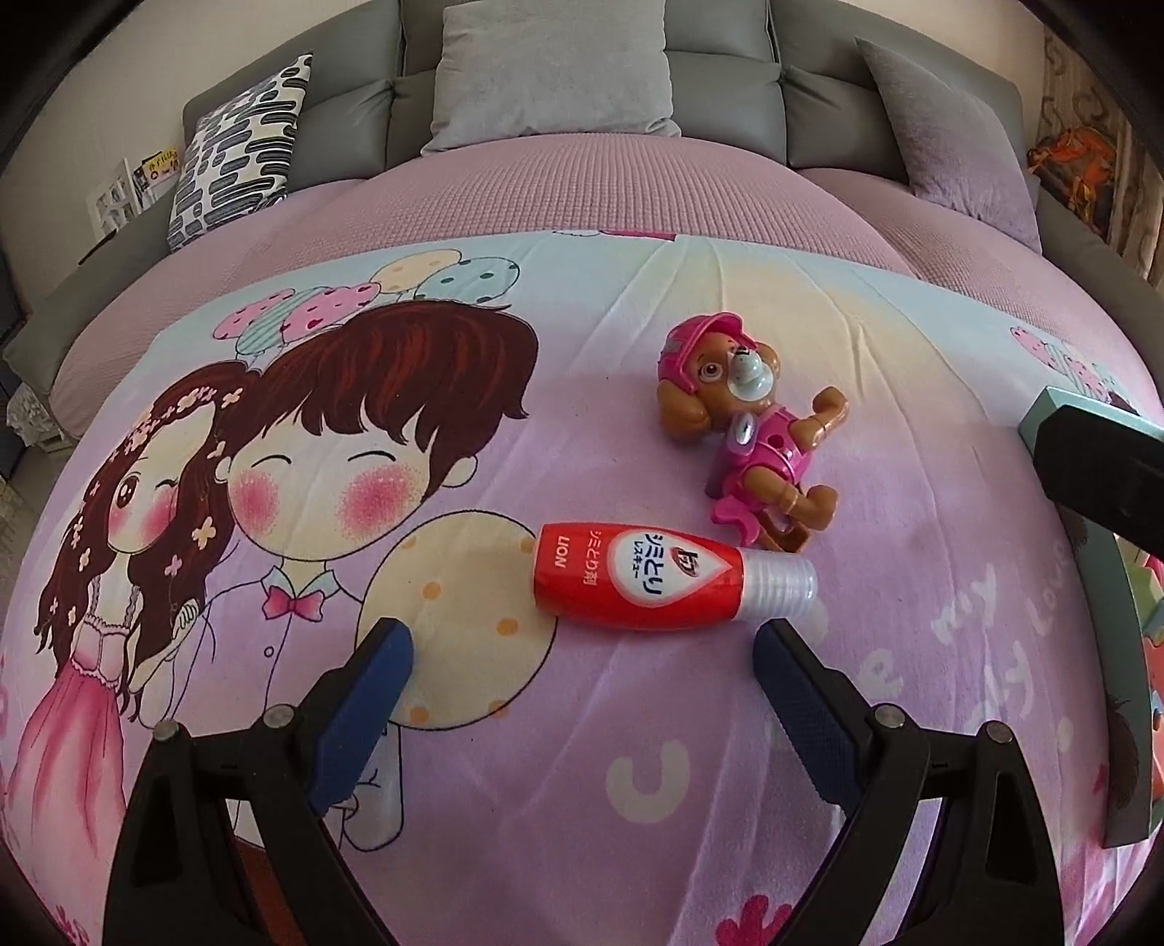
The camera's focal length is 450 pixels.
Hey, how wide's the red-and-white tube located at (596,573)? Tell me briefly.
The true width of the red-and-white tube located at (596,573) is 0.024 m.

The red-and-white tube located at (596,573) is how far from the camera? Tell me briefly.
The camera is separated from the red-and-white tube located at (596,573) by 0.105 m.

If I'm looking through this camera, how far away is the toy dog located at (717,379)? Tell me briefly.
The distance between the lens and the toy dog located at (717,379) is 0.127 m.

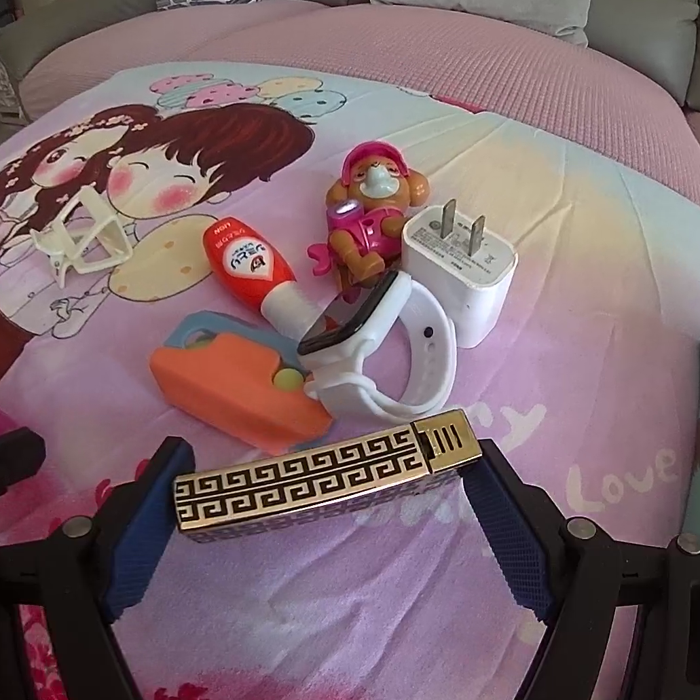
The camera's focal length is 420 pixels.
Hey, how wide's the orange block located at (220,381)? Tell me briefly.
The true width of the orange block located at (220,381) is 0.033 m.

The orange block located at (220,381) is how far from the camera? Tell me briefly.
The camera is separated from the orange block located at (220,381) by 0.137 m.

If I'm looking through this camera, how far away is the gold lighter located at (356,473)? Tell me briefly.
The distance between the lens and the gold lighter located at (356,473) is 0.098 m.

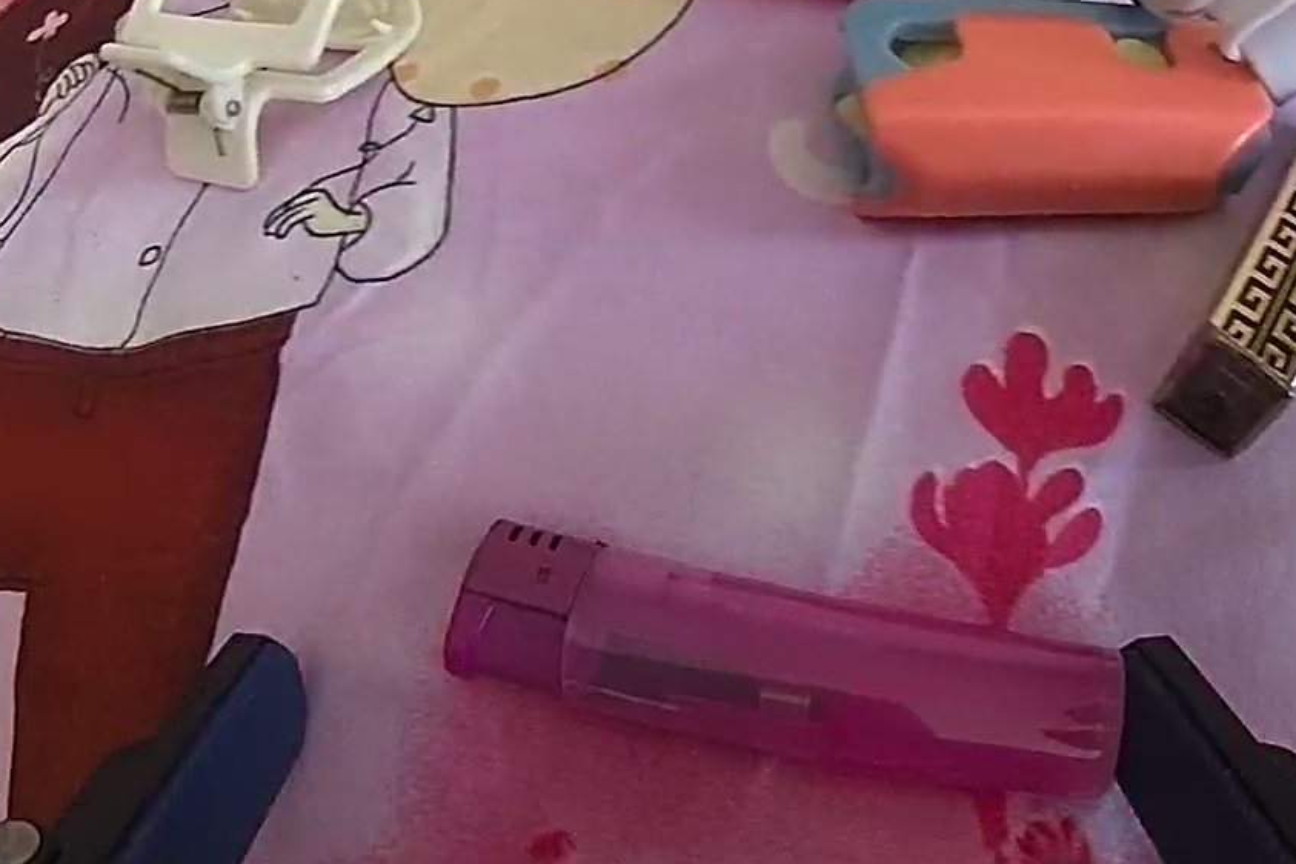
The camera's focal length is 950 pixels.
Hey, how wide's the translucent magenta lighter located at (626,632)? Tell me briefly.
The true width of the translucent magenta lighter located at (626,632) is 0.019 m.

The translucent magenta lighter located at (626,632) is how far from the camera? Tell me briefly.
The camera is separated from the translucent magenta lighter located at (626,632) by 0.105 m.

